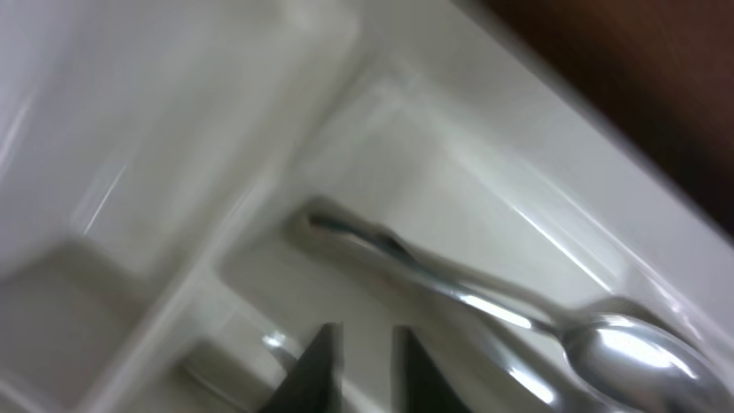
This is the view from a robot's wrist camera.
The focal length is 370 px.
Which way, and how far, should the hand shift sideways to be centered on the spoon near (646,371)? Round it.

Right by 13 cm

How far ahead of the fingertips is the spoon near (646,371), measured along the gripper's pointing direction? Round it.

5 cm

